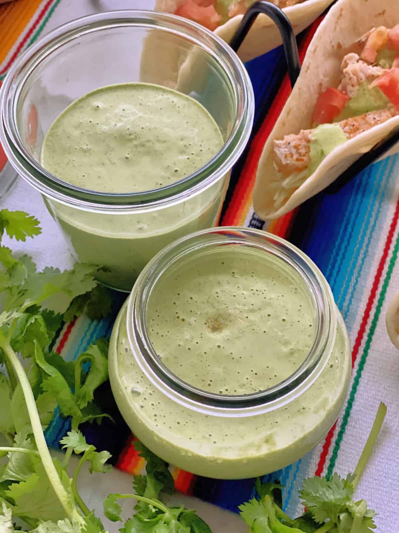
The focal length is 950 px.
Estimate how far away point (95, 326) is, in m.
0.366
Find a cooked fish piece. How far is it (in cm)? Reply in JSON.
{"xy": [357, 73], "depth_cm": 38.0}
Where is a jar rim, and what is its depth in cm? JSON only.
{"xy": [216, 399], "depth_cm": 29.5}
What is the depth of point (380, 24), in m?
0.399
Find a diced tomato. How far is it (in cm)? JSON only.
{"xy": [374, 44], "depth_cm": 38.6}
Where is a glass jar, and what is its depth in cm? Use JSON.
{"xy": [241, 331], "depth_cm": 31.9}
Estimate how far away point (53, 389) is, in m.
0.324
